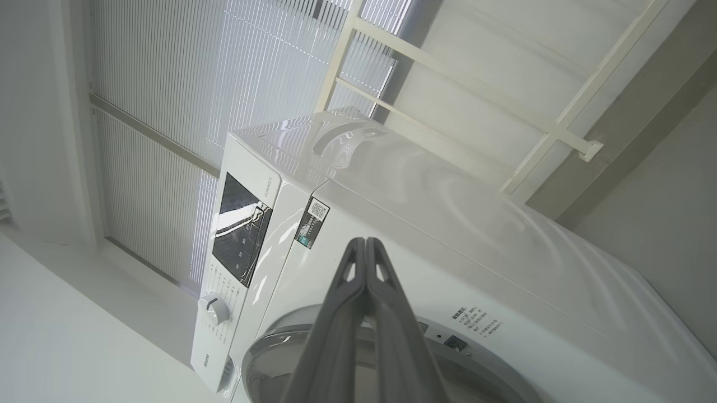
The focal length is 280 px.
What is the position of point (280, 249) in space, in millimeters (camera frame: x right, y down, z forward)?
(-92, 32, 332)

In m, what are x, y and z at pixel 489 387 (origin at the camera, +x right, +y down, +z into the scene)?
(0.123, 0.152, 0.251)

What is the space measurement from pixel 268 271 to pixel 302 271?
54 mm

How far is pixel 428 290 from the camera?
0.916 feet

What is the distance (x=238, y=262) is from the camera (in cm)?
37.3

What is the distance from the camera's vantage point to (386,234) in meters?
0.273

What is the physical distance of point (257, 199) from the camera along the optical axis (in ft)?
1.017

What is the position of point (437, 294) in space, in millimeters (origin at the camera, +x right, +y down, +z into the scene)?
(81, 71, 276)

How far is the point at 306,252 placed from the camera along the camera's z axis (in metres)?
0.317

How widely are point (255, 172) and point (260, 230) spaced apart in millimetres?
73

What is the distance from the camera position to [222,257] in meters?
0.384

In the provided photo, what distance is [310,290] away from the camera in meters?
0.347

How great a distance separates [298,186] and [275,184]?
0.088ft

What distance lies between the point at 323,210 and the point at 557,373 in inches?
11.11

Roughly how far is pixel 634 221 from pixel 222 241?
1.007 m

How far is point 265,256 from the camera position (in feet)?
1.134

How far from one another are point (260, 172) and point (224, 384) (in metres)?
0.490

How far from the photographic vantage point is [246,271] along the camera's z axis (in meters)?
0.376
